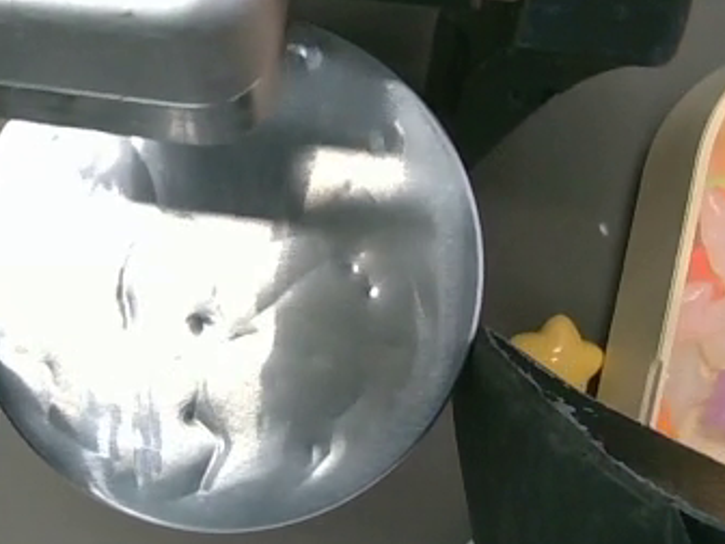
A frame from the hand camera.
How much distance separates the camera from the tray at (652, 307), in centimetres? 20.0 cm
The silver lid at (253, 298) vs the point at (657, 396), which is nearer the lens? the silver lid at (253, 298)
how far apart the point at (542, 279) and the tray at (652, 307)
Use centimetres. 3.8 cm
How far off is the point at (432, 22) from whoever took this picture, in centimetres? 22.8 cm
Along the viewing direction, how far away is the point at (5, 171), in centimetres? 13.1 cm
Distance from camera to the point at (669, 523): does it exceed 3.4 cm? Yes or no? yes
